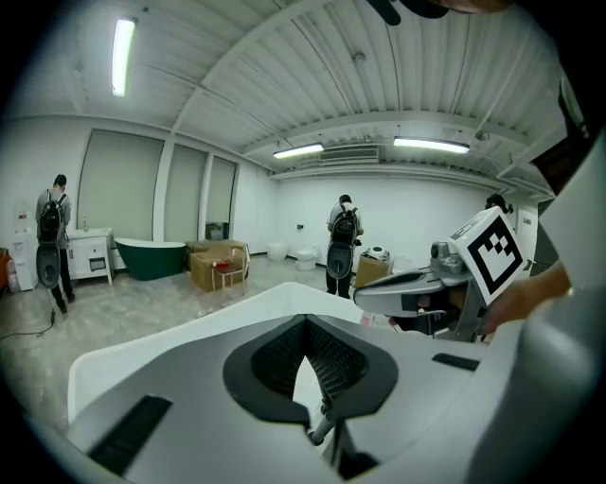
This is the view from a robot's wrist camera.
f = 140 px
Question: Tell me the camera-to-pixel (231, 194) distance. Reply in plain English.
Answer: The camera sees pixel (231, 194) at a depth of 3.53 m.

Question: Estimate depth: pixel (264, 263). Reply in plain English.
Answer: Pixel (264, 263) has a depth from the camera of 3.69 m.

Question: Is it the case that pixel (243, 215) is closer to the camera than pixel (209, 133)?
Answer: No.

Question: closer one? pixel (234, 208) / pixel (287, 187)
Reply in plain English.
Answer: Between pixel (287, 187) and pixel (234, 208), the nearer to the camera turns out to be pixel (234, 208).

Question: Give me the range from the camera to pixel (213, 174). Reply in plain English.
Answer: From the viewpoint of this photo, pixel (213, 174) is 2.97 m away.

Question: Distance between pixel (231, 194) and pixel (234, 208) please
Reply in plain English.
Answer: Pixel (234, 208) lies at a distance from pixel (231, 194) of about 0.41 m.

